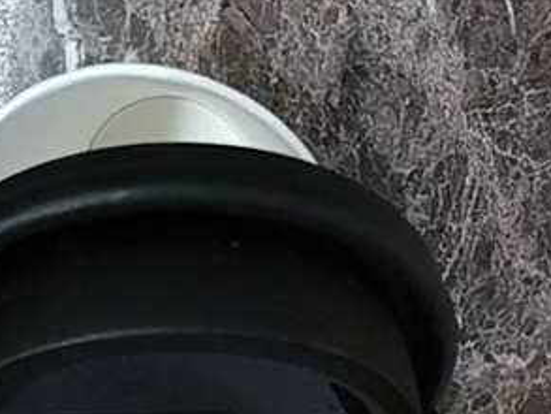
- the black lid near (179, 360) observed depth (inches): 2.8
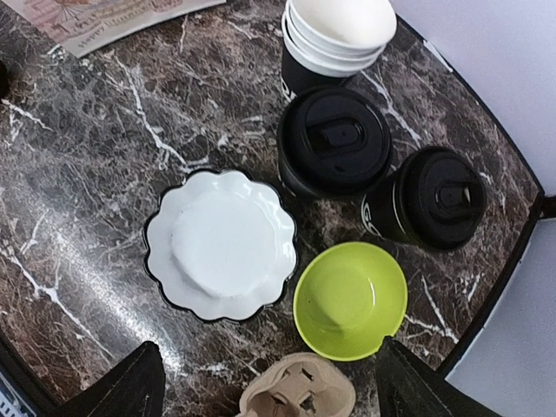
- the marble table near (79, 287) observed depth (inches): 10.9
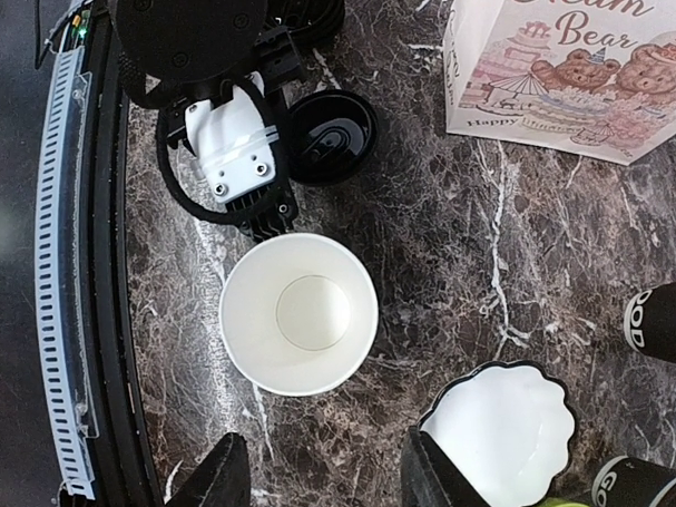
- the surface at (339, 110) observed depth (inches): 11.9
